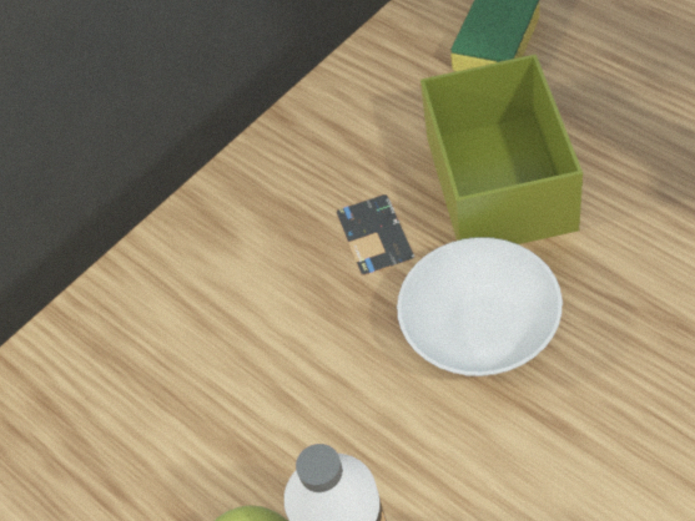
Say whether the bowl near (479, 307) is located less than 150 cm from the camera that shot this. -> Yes
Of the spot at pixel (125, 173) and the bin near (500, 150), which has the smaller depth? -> It looks like the bin near (500, 150) is nearer.
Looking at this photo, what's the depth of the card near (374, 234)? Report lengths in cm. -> Estimated at 101.8 cm.
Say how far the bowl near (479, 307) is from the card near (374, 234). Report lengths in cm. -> About 13.5 cm, straight-line.
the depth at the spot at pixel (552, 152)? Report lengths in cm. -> 101.9 cm.
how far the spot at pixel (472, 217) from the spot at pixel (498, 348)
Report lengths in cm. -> Somewhere around 12.1 cm.
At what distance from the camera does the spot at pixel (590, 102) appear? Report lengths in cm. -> Depth: 108.0 cm.
